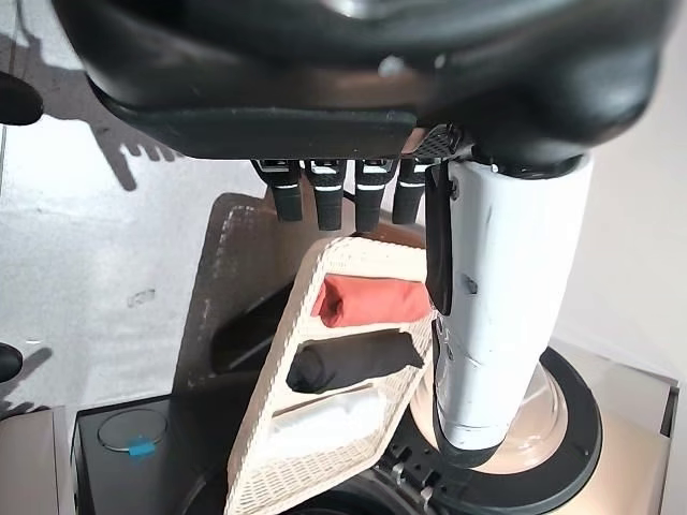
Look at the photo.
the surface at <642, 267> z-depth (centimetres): 144.1
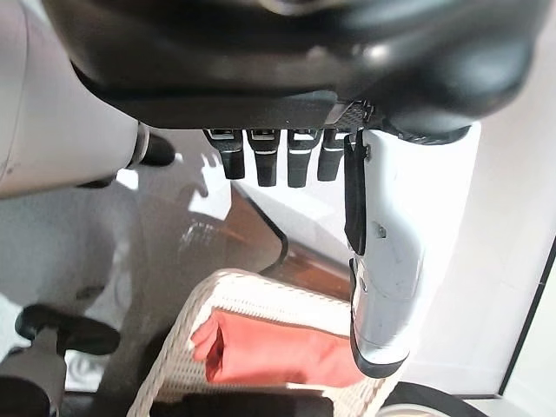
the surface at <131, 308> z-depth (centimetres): 59.6
